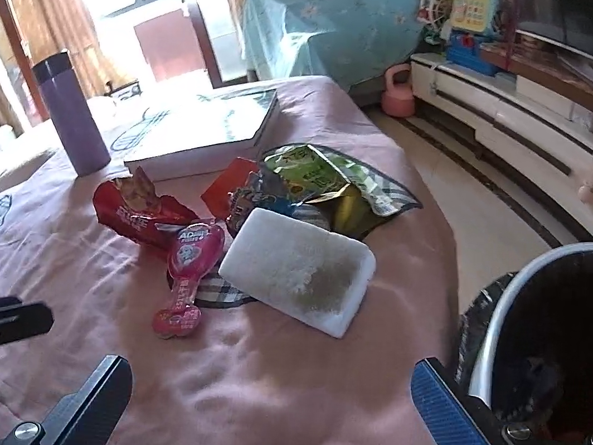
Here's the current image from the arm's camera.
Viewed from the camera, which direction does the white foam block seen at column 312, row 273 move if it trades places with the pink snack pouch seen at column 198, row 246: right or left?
left
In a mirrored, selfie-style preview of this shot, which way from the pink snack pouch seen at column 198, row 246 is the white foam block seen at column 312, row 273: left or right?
left
